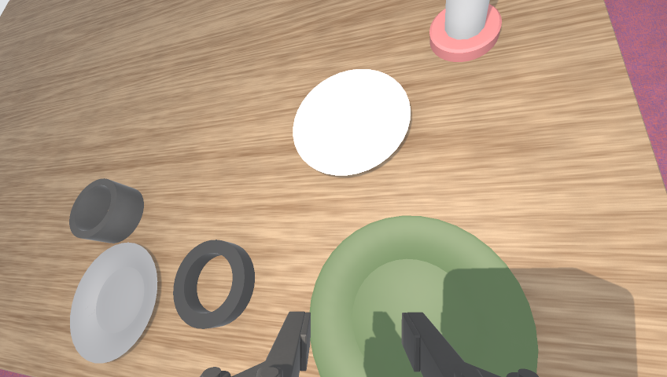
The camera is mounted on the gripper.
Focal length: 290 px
1. What distance along the pointing axis separates the jaws from the plate @ (418, 281), in mm?
Around 202 millimetres to go.
2. Distance, please: fingertips to the roll of tape @ (191, 276). (in mm)
359 millimetres, roughly.
3. How far to go forward till I'm level with the surface at (616, 334), in mm?
141 millimetres.
4. how far is the plate @ (351, 122) in front of gripper along the direction its pointing
(in mm)
300 millimetres.
5. Do I correct left or right to get aligned with the plate @ (418, 281)?
I'm going with right.
6. Pick whichever of the surface at (602, 311) and the surface at (593, 160) is closer to the fingertips.
The surface at (602, 311) is nearer.
7. In the wrist camera image, what side-to-side and up-down translation aligns the tool tip with the surface at (616, 334), in mm?
Go 244 millimetres to the right and 74 millimetres down.
